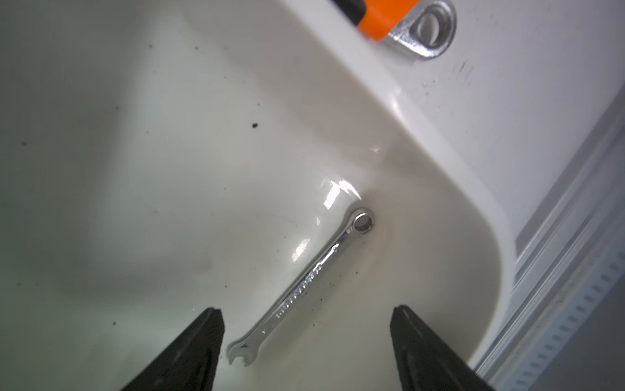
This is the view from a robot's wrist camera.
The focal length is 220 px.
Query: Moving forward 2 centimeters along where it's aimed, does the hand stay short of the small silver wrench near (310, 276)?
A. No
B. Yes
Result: B. Yes
